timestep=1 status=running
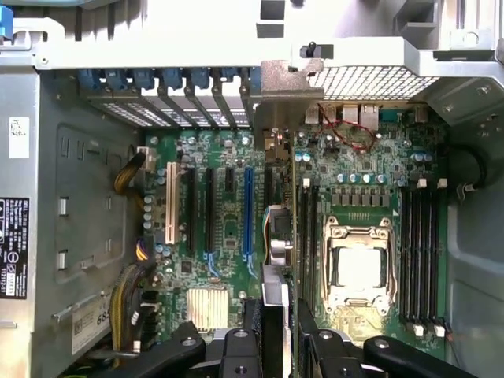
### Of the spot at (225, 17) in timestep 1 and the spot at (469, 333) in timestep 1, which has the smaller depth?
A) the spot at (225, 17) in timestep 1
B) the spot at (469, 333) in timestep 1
B

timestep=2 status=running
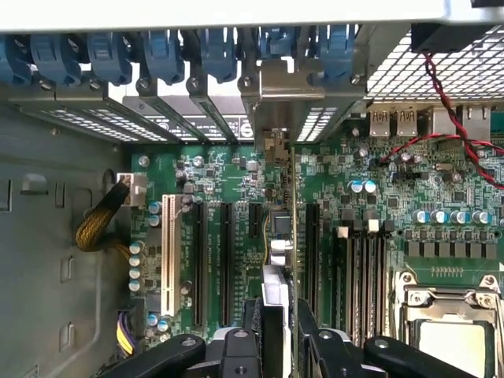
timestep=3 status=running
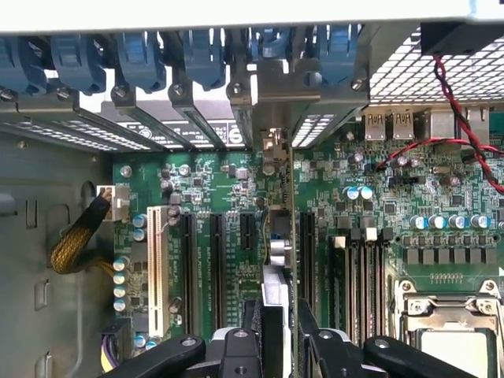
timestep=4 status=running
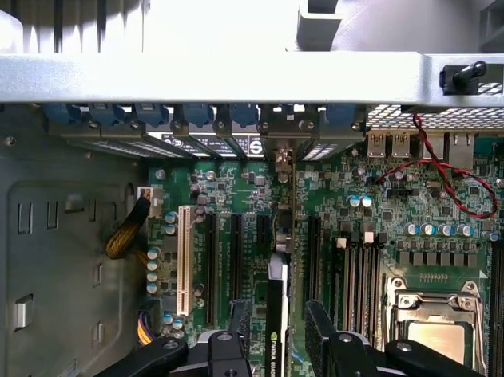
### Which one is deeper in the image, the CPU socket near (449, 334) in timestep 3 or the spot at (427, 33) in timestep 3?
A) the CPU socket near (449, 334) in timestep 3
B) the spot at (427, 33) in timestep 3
A

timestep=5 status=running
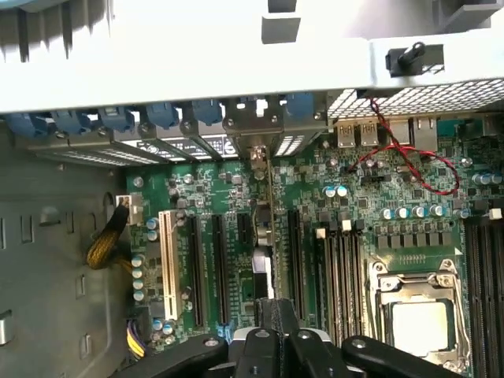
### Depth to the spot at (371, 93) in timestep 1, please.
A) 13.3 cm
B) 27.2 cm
B

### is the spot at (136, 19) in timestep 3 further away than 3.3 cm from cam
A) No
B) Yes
B

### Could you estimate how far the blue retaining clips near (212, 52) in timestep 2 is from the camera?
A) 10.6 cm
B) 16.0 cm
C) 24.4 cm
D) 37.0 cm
A

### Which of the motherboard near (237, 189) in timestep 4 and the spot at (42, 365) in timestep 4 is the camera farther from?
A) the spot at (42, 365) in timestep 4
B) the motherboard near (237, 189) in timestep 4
B

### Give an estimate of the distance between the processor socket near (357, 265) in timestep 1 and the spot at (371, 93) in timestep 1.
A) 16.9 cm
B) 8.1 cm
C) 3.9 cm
A

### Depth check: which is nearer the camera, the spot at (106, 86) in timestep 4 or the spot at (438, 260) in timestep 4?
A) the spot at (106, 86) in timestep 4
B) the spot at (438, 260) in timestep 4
A

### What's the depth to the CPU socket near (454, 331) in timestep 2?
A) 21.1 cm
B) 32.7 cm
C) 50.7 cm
A

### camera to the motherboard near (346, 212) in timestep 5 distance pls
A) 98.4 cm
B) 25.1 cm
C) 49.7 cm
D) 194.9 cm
B

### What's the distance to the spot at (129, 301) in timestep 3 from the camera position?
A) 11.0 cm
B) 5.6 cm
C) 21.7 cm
C

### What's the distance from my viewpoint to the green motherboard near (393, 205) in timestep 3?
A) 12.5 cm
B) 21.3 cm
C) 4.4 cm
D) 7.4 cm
B

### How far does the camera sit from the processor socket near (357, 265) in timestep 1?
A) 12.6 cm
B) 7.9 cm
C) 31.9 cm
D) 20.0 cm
C

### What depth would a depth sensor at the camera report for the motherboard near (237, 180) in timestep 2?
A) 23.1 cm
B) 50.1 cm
A

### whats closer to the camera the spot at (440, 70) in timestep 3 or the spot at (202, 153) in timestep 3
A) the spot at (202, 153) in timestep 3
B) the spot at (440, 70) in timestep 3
B

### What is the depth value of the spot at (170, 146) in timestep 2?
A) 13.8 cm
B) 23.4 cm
B

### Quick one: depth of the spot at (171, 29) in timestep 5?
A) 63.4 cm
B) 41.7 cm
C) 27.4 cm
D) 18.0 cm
C

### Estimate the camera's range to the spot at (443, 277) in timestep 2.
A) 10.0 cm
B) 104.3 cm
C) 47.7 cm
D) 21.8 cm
D

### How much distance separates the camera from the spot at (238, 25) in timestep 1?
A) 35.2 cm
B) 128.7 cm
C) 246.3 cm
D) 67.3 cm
A

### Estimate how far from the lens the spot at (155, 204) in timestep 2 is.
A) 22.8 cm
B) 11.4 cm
A

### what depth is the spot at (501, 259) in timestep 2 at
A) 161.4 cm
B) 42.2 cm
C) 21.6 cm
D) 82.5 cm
C

